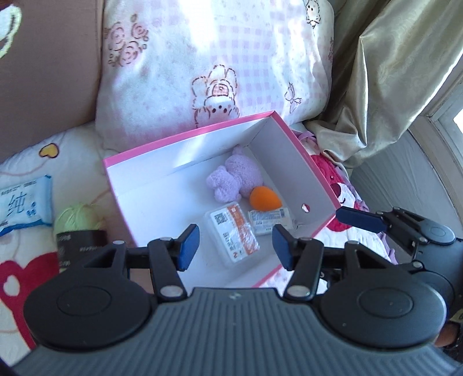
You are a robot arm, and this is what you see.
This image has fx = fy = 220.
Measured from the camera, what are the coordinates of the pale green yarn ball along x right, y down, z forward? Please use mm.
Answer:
(-179, 43, 200)
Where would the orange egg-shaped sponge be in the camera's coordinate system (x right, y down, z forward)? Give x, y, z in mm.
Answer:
(51, 34, 347)
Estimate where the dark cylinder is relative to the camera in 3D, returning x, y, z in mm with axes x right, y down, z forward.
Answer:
(-174, 74, 187)
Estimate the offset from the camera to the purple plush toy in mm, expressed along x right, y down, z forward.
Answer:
(3, 2, 347)
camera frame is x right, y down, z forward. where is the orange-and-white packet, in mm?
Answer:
(2, 83, 306)
